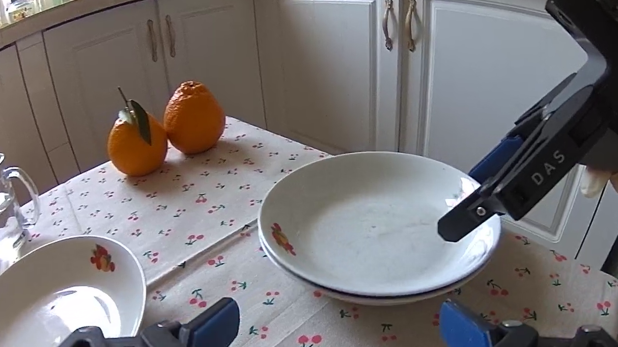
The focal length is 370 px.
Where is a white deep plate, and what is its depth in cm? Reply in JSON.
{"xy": [351, 222], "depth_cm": 30.0}
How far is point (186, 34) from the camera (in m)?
1.017
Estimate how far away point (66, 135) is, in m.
0.850
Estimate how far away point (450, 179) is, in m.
0.306
